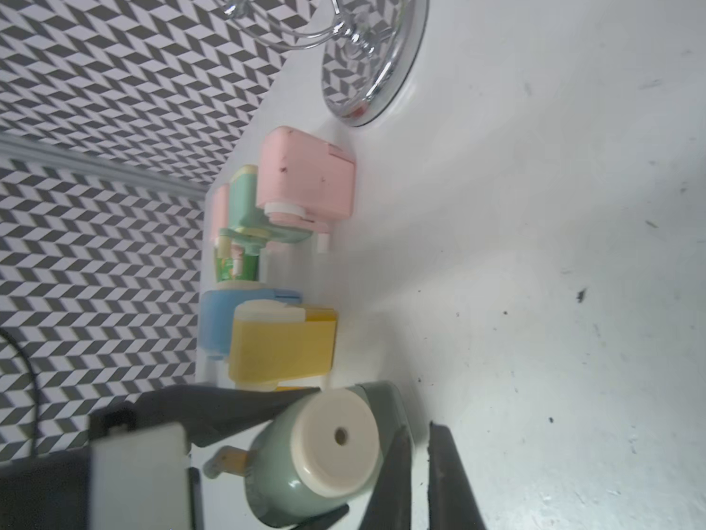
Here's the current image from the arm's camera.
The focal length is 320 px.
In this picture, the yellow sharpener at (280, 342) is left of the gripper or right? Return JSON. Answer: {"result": "left"}
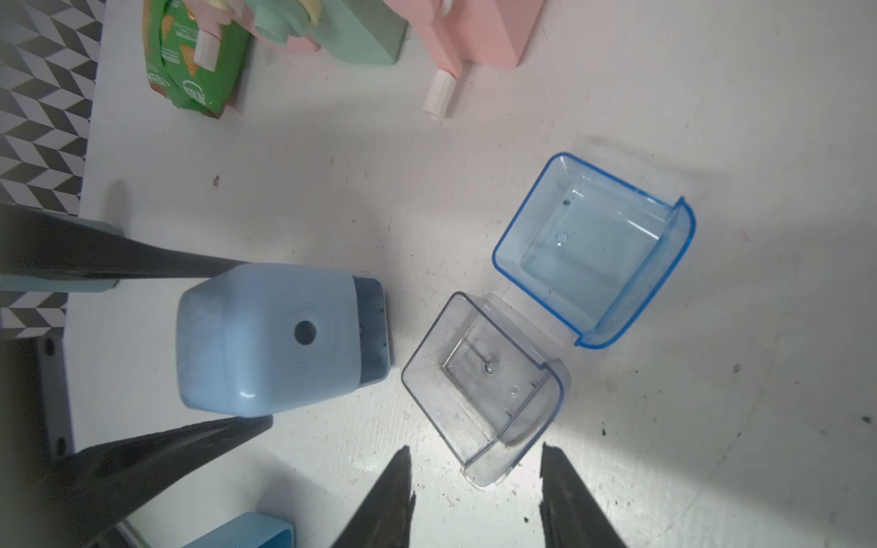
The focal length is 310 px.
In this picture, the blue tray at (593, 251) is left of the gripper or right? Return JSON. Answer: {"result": "right"}
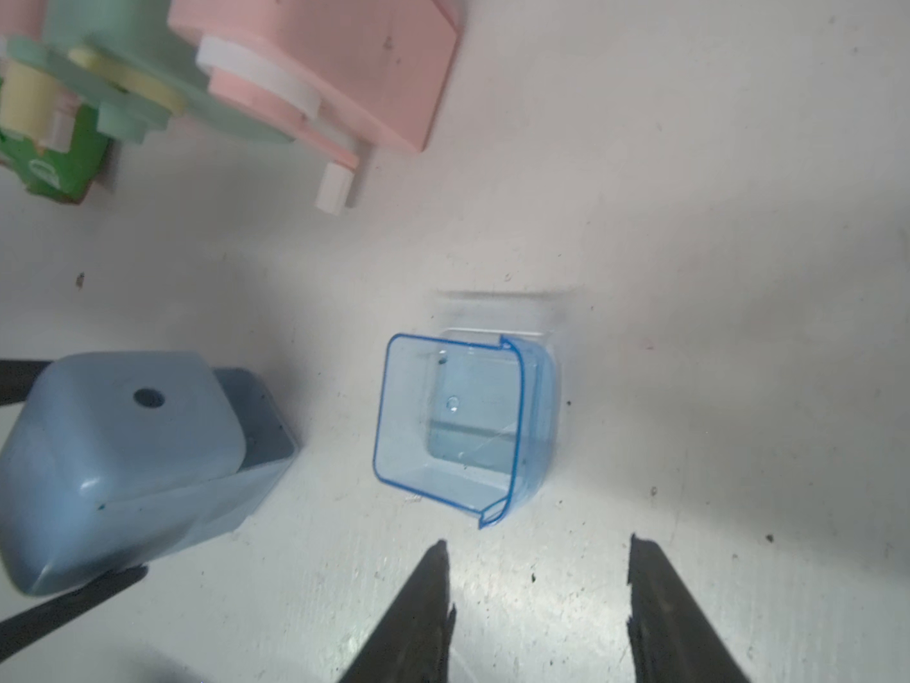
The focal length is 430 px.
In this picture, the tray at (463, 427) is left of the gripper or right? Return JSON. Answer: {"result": "left"}
